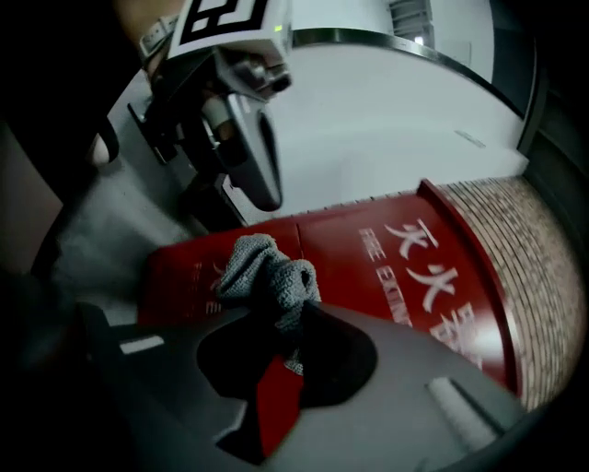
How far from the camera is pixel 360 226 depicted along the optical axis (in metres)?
0.172

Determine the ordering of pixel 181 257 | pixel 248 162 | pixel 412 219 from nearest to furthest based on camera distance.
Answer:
pixel 248 162
pixel 412 219
pixel 181 257

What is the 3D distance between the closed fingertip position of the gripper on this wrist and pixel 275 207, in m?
0.081

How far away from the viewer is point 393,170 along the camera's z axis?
394mm

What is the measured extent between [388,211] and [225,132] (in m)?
0.212

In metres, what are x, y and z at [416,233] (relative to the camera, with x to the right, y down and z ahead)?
(0.160, 0.003, 0.145)

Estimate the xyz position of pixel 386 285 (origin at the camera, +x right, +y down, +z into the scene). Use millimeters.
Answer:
(97, 56, 123)

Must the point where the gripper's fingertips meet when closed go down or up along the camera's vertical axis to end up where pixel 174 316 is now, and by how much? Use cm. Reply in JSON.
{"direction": "down", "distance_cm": 6.9}

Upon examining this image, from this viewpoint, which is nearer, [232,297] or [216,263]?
[232,297]

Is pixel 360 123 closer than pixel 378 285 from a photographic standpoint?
No

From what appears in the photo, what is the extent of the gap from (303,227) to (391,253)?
0.117 m

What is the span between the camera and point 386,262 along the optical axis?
137 mm

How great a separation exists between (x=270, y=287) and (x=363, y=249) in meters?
0.117

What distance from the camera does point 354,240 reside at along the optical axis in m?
0.162

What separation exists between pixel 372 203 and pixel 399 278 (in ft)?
0.382

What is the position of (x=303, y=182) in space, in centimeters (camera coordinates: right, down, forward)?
(3.2, -14.9, 41.1)

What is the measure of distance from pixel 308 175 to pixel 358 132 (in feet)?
0.863

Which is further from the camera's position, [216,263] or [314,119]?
[314,119]

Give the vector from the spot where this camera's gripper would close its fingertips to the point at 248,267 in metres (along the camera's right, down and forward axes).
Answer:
(-0.028, -0.024, -0.001)

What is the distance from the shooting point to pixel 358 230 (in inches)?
6.65

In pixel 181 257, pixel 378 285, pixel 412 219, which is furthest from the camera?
pixel 181 257

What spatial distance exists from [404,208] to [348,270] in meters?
0.133

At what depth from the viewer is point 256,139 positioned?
0.091m

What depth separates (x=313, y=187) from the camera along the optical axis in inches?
16.76

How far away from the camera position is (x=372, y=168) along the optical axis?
15.16 inches

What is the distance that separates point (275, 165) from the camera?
13.7 cm

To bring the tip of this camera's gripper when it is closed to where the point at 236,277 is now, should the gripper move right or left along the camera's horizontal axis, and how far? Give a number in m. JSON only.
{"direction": "left", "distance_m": 0.039}
